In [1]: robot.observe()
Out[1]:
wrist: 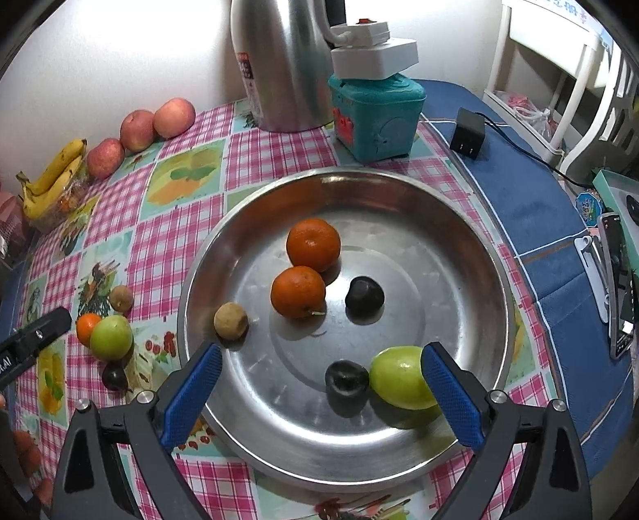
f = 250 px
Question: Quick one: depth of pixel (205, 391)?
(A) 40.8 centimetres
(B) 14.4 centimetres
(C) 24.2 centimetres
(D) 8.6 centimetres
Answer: D

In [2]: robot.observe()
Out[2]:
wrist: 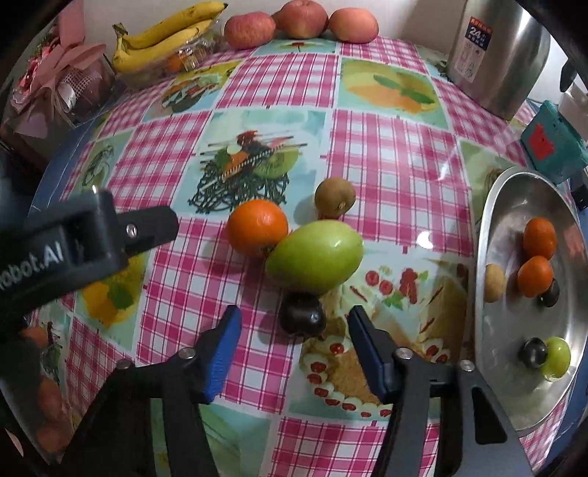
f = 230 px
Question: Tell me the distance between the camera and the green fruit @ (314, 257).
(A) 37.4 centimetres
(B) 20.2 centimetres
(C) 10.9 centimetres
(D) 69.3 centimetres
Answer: C

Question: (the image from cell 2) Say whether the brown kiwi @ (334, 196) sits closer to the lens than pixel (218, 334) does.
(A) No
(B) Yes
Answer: A

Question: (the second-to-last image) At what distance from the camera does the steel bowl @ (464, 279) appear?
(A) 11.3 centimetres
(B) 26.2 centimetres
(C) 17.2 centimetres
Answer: C

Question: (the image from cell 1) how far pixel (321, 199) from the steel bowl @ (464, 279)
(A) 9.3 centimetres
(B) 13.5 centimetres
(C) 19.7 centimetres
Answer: B

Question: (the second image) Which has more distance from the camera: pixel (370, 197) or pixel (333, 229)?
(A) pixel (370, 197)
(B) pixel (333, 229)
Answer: A

